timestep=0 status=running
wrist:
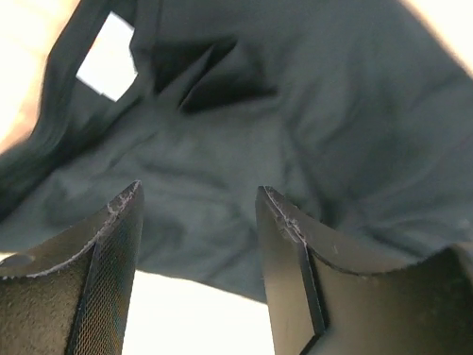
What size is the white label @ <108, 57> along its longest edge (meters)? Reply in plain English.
I make the white label @ <108, 57> about 0.03 metres.
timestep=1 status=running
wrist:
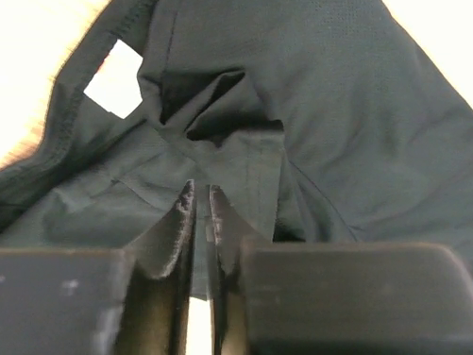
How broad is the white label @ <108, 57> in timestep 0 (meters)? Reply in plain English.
The white label @ <108, 57> in timestep 0: about 0.02 metres.
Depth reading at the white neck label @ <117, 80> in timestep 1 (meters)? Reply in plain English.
The white neck label @ <117, 80> in timestep 1 sits about 0.17 metres away.
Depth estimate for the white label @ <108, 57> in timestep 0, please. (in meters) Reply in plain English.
0.17 metres, roughly.
